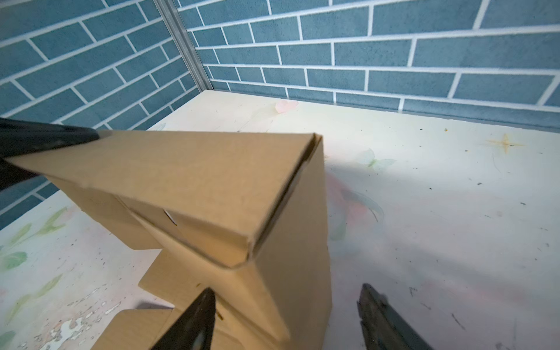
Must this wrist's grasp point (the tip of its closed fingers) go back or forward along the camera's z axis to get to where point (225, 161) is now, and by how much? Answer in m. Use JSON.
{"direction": "back", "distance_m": 0.019}

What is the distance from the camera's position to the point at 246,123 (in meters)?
0.408

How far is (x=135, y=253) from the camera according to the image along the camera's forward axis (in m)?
0.253

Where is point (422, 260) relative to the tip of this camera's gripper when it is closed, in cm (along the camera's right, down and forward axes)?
(12.5, 1.6, 8.1)

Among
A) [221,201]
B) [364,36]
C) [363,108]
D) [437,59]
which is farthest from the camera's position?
[363,108]

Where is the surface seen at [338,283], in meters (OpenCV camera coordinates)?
(0.051, 0.086, 0.180)

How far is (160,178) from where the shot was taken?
0.248 feet

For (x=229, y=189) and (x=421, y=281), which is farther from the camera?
(x=421, y=281)

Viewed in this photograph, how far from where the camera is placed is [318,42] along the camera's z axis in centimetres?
35.8

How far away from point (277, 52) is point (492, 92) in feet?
1.193

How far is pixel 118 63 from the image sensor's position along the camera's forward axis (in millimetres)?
467

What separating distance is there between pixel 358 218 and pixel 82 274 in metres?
0.351

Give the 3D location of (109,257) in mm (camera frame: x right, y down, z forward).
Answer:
(-228, 94, 258)

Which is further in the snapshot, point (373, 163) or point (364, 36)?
point (364, 36)

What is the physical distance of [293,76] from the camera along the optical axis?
0.433 meters

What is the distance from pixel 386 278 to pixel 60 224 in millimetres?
491

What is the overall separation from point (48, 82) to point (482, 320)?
715 millimetres

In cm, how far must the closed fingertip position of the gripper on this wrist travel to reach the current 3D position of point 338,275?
10.7

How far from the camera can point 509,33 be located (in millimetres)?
230

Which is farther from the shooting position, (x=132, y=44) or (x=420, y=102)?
(x=132, y=44)

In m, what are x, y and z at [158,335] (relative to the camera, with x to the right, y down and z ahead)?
(-0.115, 0.133, 0.181)

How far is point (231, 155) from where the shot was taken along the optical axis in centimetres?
7.8

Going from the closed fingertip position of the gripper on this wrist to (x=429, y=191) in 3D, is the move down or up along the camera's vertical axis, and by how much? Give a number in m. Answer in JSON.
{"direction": "up", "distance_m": 0.041}

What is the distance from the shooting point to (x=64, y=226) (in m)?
0.323

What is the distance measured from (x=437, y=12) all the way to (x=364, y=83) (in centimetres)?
12.4

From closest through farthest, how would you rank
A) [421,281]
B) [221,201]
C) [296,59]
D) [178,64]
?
[221,201] < [421,281] < [296,59] < [178,64]

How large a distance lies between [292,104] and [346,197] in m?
0.249
